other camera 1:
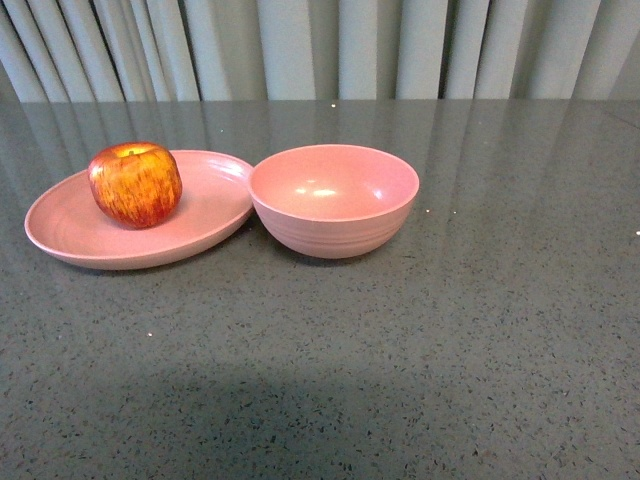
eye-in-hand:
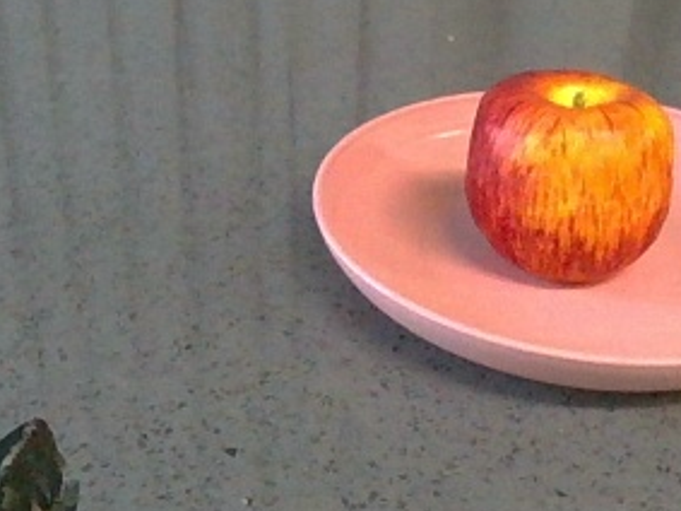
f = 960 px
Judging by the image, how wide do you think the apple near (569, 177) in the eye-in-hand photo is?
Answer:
0.067 meters.
